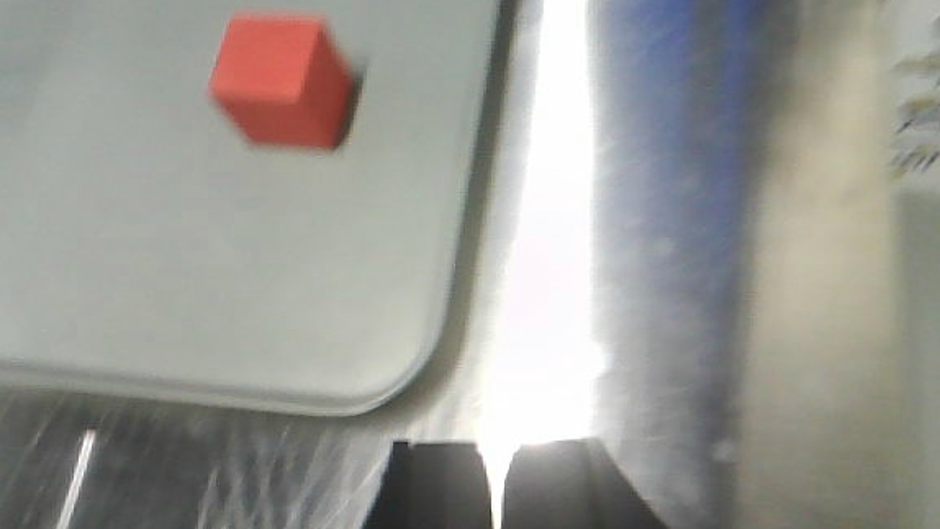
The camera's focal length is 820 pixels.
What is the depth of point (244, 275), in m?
0.289
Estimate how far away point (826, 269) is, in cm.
25.9
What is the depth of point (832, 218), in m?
0.266
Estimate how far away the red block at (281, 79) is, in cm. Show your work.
Real span ≈ 5.1 cm
Endpoints: (214, 75), (352, 85)
Apparent span = √((352 − 214)² + (85 − 75)²) = 138 px
Depth = focal length × real span / apparent span = 820 × 5.1 / 138 = 30.3 cm
